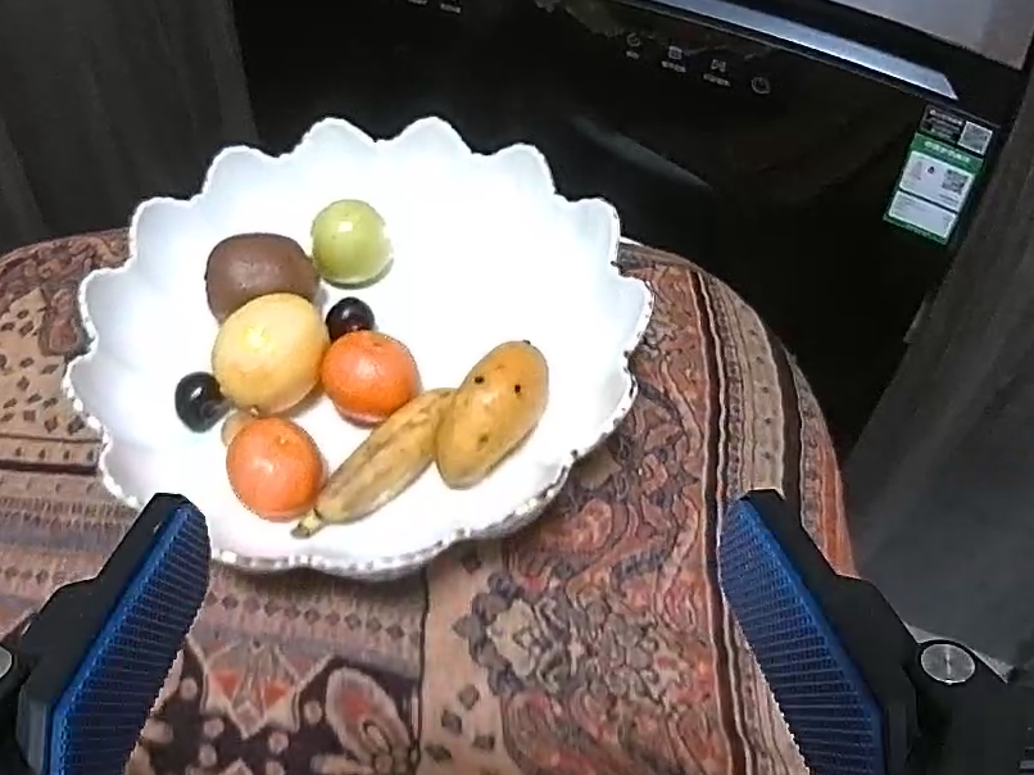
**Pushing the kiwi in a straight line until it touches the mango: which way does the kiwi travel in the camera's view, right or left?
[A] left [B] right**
B

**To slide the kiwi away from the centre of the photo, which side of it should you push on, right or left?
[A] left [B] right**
B

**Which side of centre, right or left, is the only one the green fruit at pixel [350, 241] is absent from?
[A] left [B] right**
B

